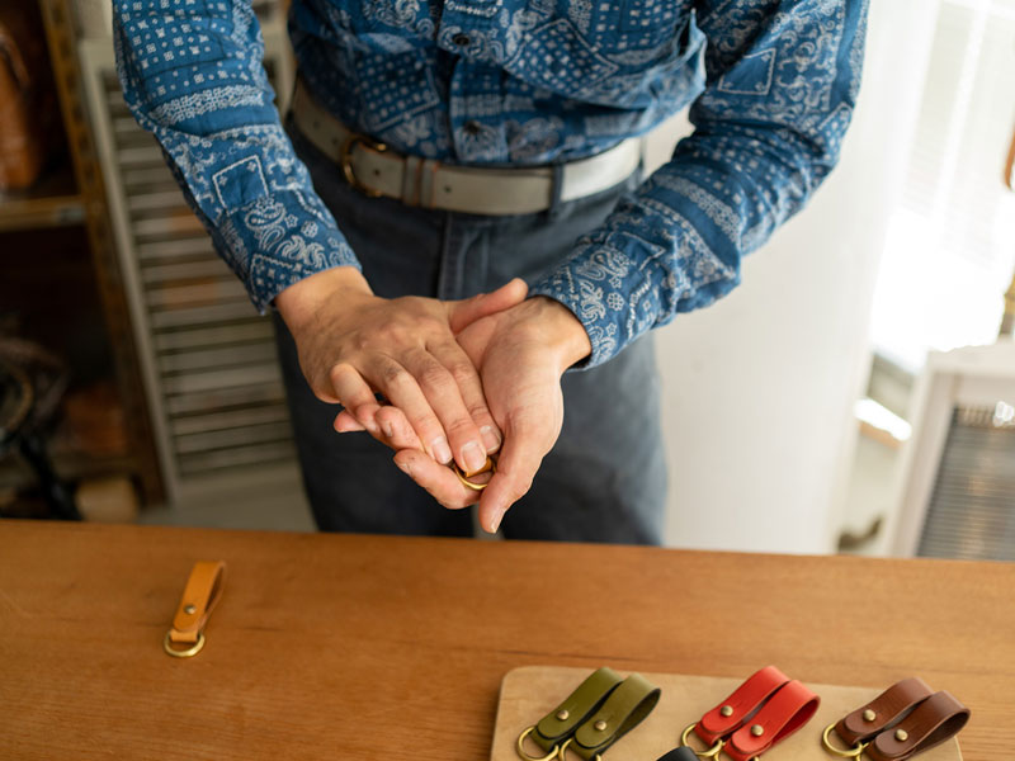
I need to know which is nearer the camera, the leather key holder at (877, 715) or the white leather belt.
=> leather key holder
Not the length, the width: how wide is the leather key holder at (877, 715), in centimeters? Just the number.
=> 2.2
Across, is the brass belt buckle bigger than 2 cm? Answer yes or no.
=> Yes.
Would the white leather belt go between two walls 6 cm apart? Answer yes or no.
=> Yes.
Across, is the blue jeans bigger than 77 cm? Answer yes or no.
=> No.
